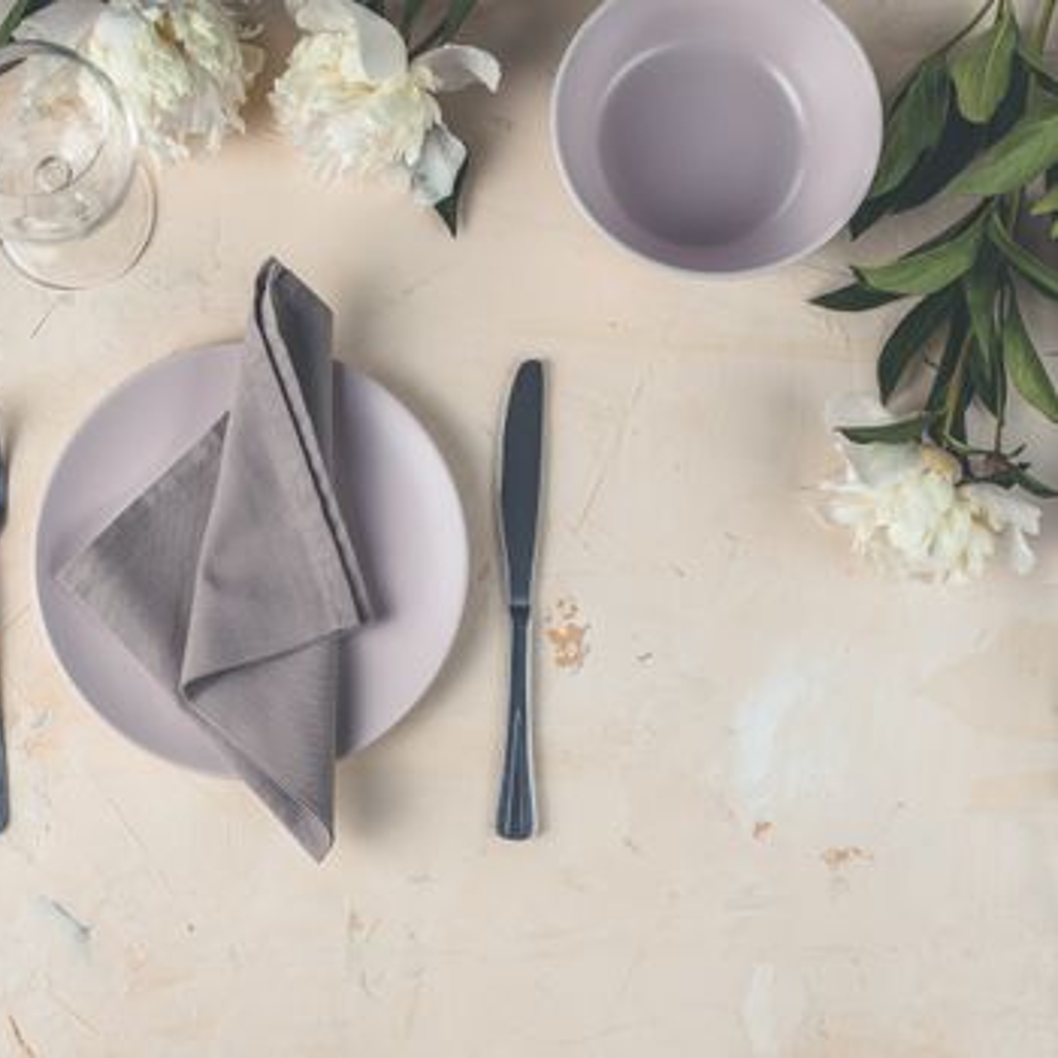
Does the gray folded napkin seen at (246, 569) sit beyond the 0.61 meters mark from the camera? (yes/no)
yes
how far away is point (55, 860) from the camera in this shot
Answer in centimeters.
104.2 centimeters
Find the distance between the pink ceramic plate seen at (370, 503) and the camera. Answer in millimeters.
1027 millimeters
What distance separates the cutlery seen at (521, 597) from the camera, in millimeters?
1029 millimeters
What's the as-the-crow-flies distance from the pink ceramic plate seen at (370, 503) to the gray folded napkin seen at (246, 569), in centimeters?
7.2 centimeters
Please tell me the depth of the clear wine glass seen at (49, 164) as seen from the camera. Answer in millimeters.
1029 millimeters
